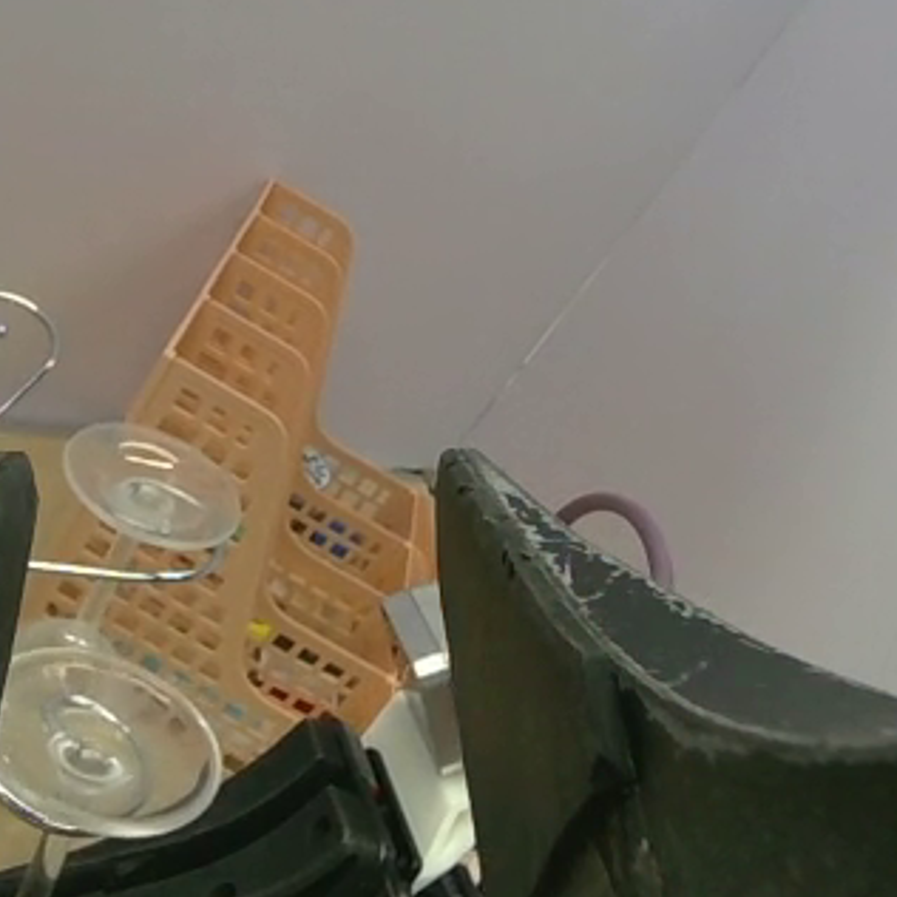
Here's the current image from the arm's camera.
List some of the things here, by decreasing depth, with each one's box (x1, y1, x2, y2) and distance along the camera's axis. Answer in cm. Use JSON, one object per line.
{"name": "orange plastic organizer", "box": [54, 185, 431, 769], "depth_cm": 78.0}
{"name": "clear plastic wine glass", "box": [17, 423, 241, 653], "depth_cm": 40.1}

